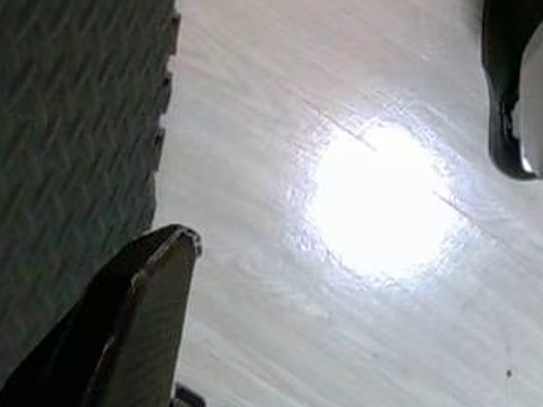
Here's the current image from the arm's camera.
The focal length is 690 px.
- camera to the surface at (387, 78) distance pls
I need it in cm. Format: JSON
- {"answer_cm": 60.7}
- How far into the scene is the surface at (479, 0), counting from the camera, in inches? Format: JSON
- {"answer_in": 22.4}
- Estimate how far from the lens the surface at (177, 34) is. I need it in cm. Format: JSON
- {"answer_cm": 61.3}
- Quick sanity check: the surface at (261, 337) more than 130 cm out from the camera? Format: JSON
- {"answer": false}
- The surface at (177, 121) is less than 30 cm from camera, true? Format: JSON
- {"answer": false}
